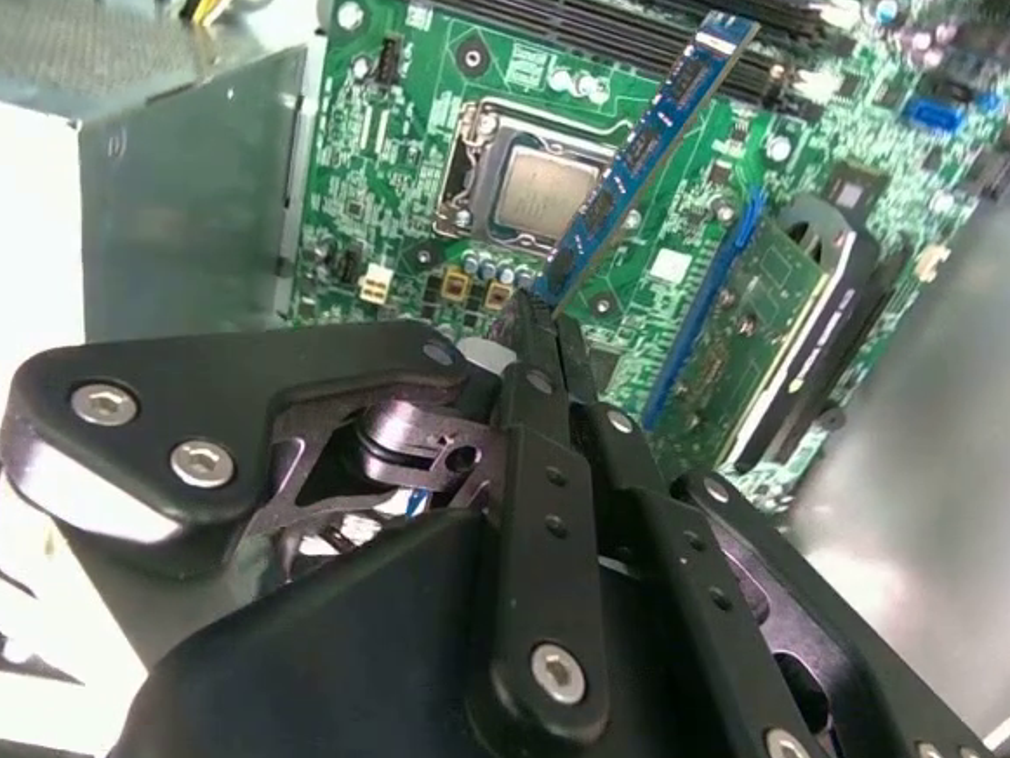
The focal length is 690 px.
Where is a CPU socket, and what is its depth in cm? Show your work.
Position in the image: (520, 174)
Opposite edges: (508, 248), (543, 112)
Apparent span = √((543 − 508)² + (248 − 112)²) = 140 px
True span ≈ 5.0 cm
Distance from the camera = focal length × true span ÷ apparent span = 690 × 5.0 ÷ 140 = 24.6 cm
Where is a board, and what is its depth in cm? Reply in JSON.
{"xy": [416, 73], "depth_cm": 23.9}
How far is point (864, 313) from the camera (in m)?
0.266
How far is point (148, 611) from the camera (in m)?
0.069
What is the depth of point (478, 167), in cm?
25.2
